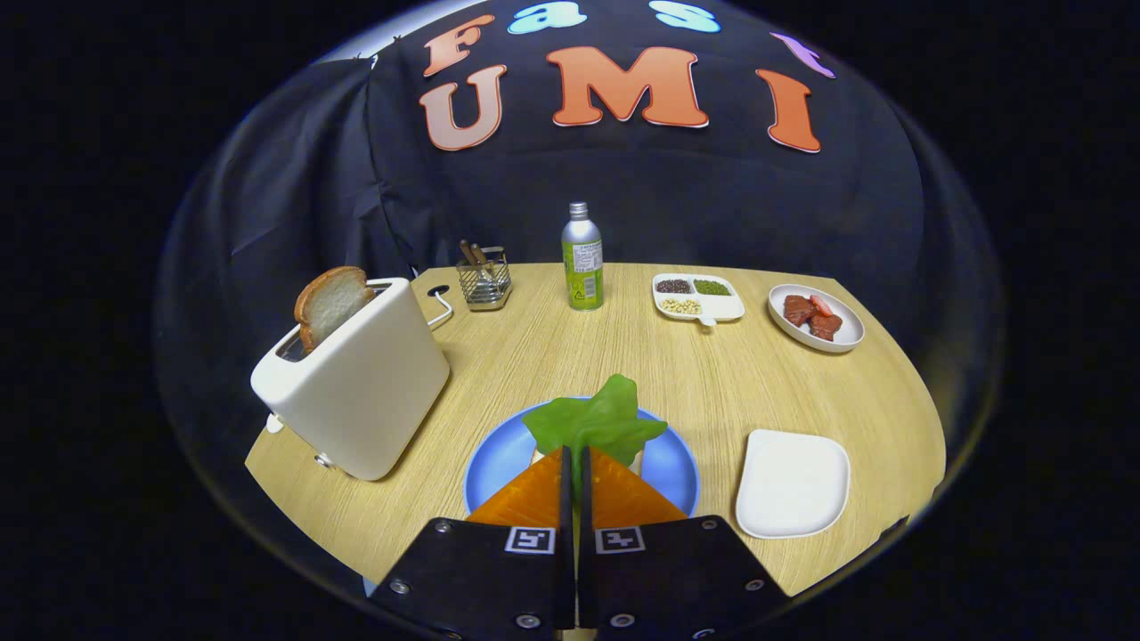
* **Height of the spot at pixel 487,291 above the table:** 47 millimeters
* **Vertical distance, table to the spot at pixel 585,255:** 113 millimeters
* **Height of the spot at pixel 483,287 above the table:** 57 millimeters
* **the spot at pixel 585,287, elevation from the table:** 52 millimeters
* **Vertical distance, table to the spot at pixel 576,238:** 146 millimeters
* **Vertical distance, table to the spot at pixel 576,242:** 139 millimeters
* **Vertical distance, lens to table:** 273 millimeters
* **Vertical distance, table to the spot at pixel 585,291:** 43 millimeters
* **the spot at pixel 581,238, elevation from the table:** 146 millimeters
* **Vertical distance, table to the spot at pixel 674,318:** 0 millimeters
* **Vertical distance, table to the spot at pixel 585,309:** 0 millimeters
